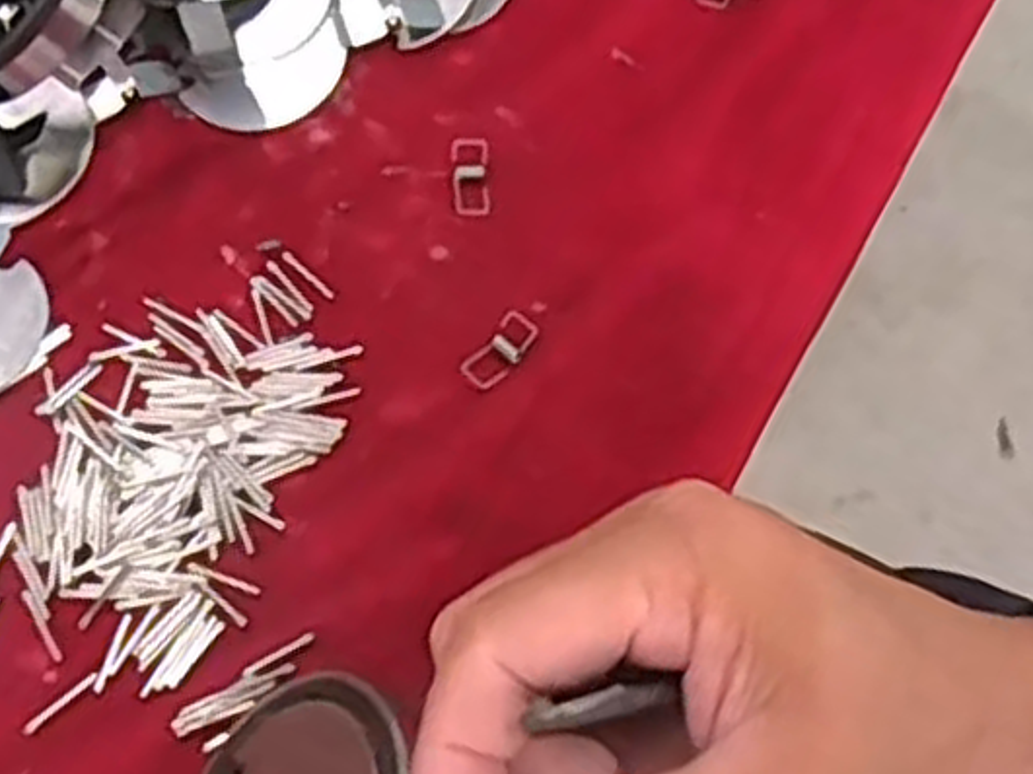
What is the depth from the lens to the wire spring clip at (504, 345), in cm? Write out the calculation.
Edges: (531, 316), (470, 386)
Physical size parallel to the image plane ≈ 2.6 cm
Apparent size = √((531 − 470)² + (386 − 316)²) = 93 px
Focal length ≈ 1300 px
Depth = focal length × physical size / apparent size = 1300 × 2.6 / 93 = 36.3 cm
